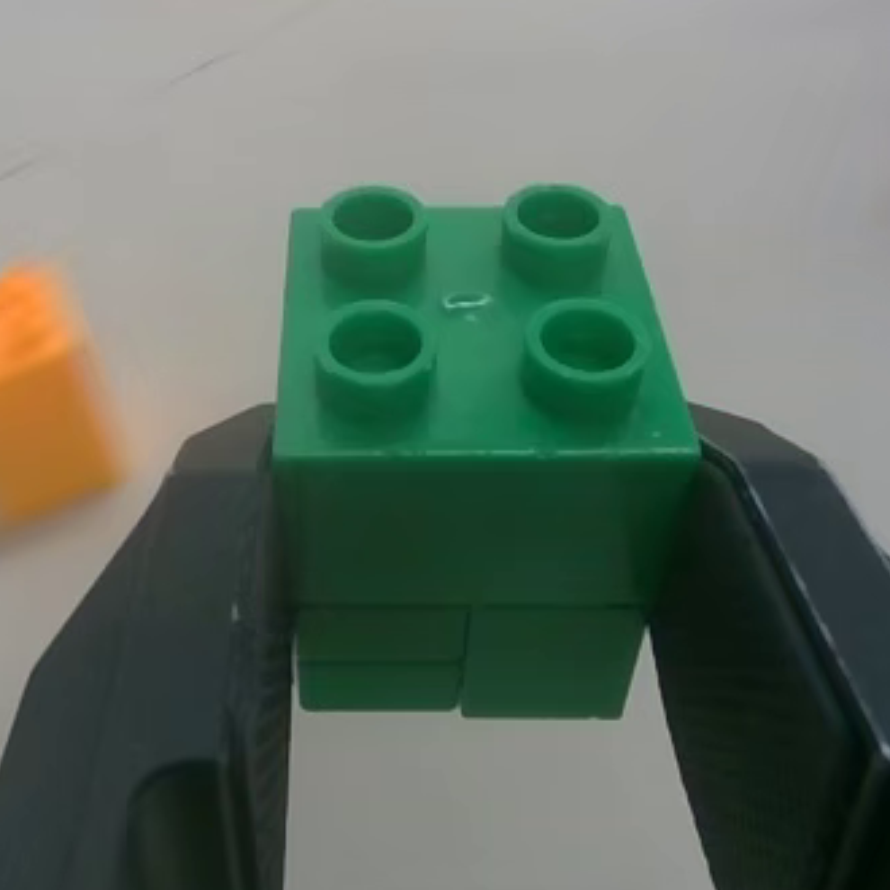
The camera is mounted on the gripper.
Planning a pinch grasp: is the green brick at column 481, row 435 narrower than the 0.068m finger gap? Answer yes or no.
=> yes
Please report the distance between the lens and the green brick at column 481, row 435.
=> 0.075m
